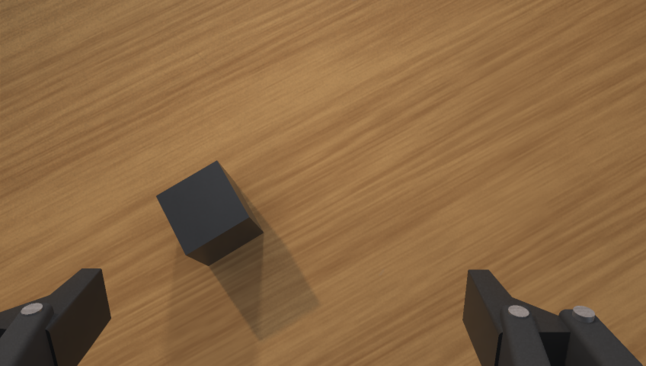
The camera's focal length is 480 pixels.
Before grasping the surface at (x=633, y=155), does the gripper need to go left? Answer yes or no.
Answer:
no
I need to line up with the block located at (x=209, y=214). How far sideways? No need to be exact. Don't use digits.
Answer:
left: four centimetres
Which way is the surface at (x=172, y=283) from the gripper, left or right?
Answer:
left
